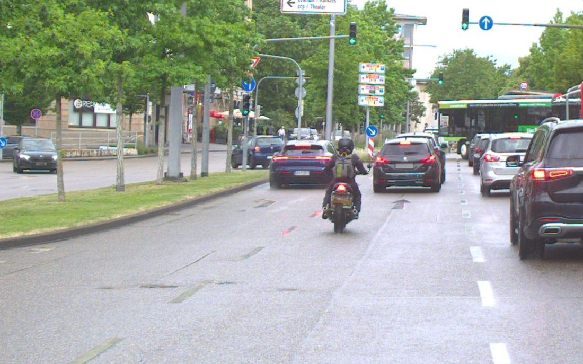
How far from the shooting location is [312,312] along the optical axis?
1701 centimetres

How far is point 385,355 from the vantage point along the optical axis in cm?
1357

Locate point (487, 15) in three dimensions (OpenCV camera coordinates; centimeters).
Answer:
(781, -656, 7205)

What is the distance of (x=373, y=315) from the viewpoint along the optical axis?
16576 millimetres

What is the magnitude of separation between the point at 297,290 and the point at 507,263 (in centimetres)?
477

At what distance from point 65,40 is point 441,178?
16.7 m

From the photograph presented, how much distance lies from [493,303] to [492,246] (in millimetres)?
8870

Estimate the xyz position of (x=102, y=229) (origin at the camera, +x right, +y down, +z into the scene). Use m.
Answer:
(-3.10, 0.77, 29.83)

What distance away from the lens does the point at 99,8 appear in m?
38.8

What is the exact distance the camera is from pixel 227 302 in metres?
17.7

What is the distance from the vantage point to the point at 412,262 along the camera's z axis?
23.2m

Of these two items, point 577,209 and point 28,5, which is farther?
point 28,5

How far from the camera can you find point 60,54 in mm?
32681

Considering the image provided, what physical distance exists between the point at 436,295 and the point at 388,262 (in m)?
4.53

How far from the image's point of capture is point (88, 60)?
125 feet

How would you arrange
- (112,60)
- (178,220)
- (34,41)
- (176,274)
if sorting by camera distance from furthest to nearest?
(112,60) → (178,220) → (34,41) → (176,274)

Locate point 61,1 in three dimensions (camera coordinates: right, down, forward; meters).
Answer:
(-4.25, -3.32, 33.67)

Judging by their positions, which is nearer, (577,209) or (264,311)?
(264,311)

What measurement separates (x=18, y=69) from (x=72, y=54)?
3.53ft

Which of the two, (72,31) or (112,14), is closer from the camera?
(72,31)

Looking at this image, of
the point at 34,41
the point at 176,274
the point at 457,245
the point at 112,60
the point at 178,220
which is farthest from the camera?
the point at 112,60

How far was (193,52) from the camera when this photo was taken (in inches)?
2007

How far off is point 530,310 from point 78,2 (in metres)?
23.0
